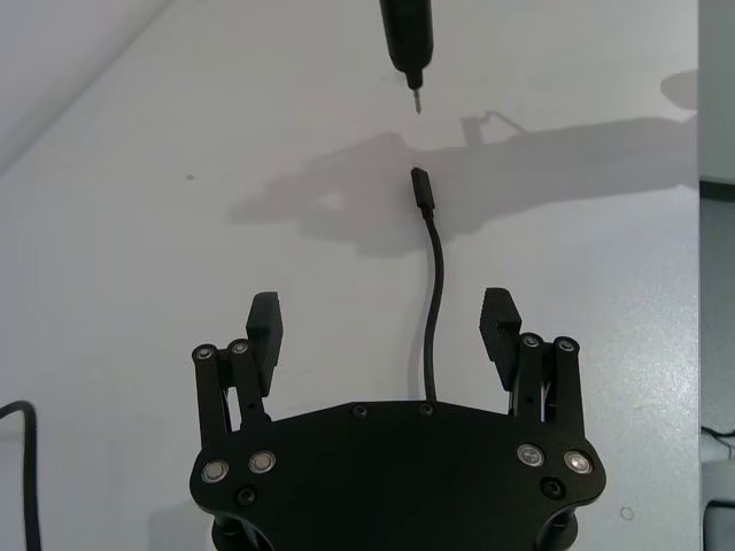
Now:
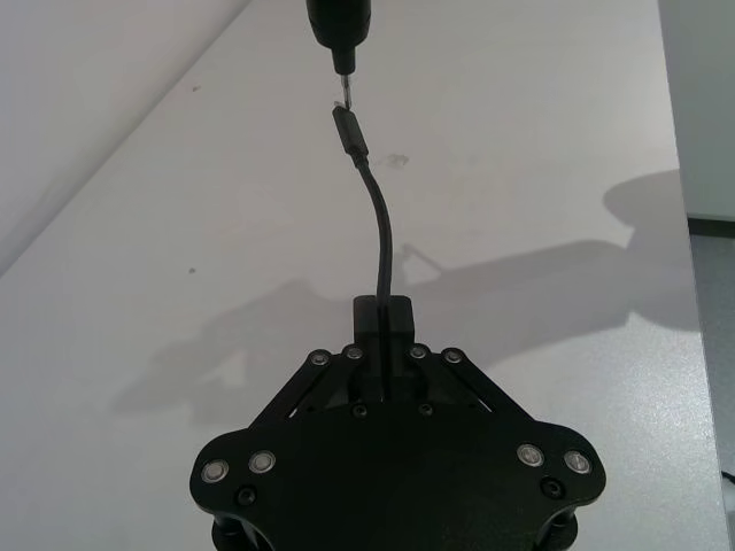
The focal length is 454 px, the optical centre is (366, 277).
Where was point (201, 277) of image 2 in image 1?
[201, 185]
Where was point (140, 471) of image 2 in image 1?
[136, 361]
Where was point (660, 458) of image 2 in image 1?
[643, 364]
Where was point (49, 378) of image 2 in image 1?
[49, 275]
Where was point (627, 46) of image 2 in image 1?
out of view
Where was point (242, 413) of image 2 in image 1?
[236, 312]
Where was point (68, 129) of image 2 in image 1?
[67, 33]
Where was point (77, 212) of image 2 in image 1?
[77, 121]
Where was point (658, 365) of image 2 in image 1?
[652, 280]
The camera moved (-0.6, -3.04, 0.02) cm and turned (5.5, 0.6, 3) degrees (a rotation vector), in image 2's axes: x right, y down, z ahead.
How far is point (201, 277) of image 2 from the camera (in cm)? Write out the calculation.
Match in image 1: (201, 185)
Lens distortion: small
With the camera's turn undone = (201, 185) rotated by (-5.5, -0.6, -3) degrees = (194, 238)
Disparity in y = 238 - 277 = -39 px
Pixels from centre = 238 - 277 = -39 px
Depth = (focal length * move down - pixels from centre * move ahead) / disparity = (454 * (-3.04) - (-39) * 0.02) / (-39) = (-1380.16 - (-0.78)) / (-39) = -1379.38 / (-39) = 35.4 cm
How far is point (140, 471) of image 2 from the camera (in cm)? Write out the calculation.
Match in image 1: (136, 361)
Lens distortion: small
With the camera's turn undone = (136, 361) rotated by (-5.5, -0.6, -3) degrees = (130, 420)
Disparity in y = 420 - 471 = -51 px
Pixels from centre = 420 - 277 = 143 px
Depth = (focal length * move down - pixels from centre * move ahead) / disparity = (454 * (-3.04) - 143 * 0.02) / (-51) = (-1380.16 - 2.86) / (-51) = -1383.02 / (-51) = 27.1 cm
